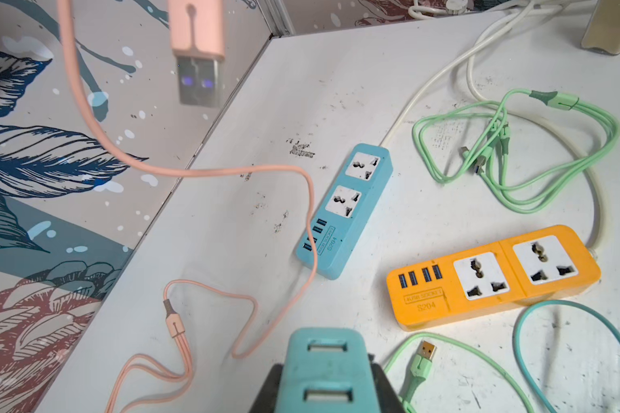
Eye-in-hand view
Would you mind estimating how wide the blue power strip at 341,217 is? approximately 5.6cm
Measure the blue power strip at 341,217 for me, longest side. approximately 15.3cm
